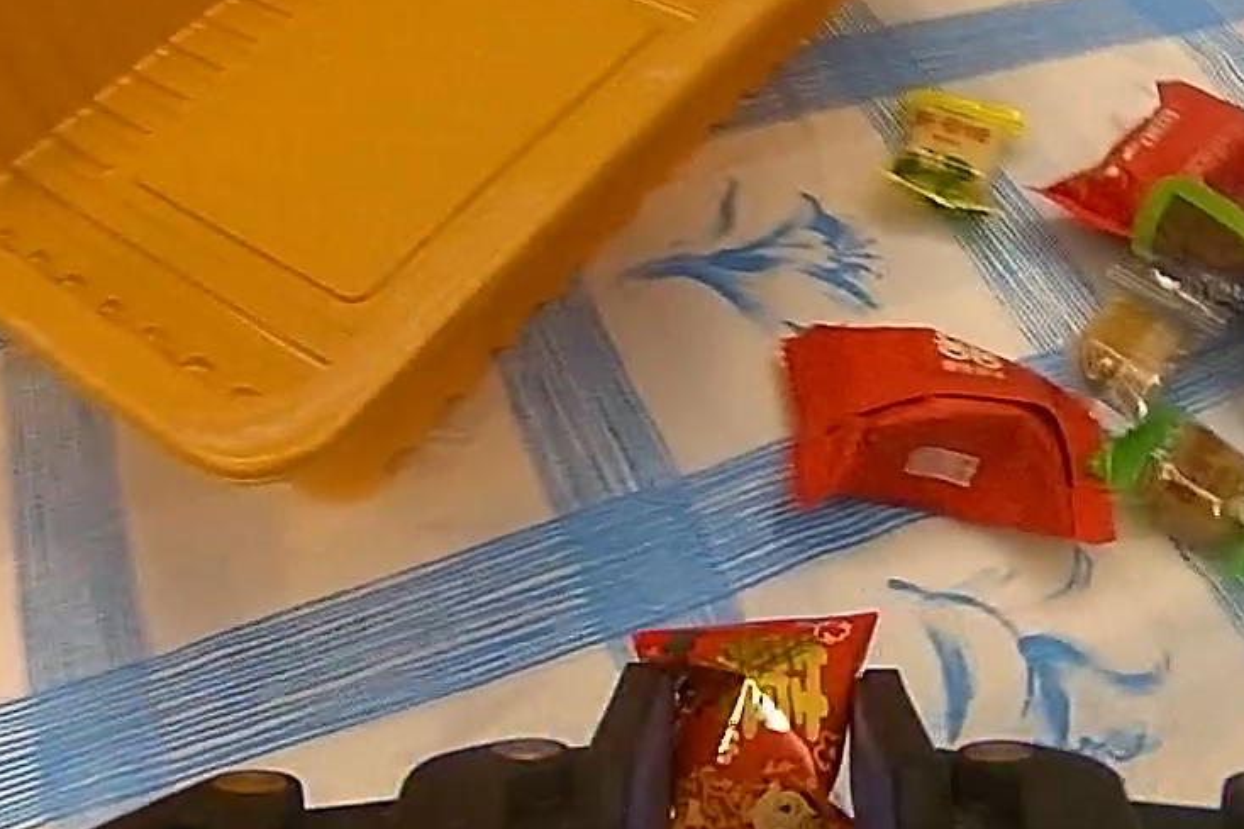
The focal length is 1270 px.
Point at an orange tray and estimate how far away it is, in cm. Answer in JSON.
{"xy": [268, 97], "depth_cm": 31.6}
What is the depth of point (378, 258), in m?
0.282
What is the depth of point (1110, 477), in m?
0.246
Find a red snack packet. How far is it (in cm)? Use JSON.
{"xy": [907, 419], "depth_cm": 23.8}
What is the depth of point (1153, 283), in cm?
28.0
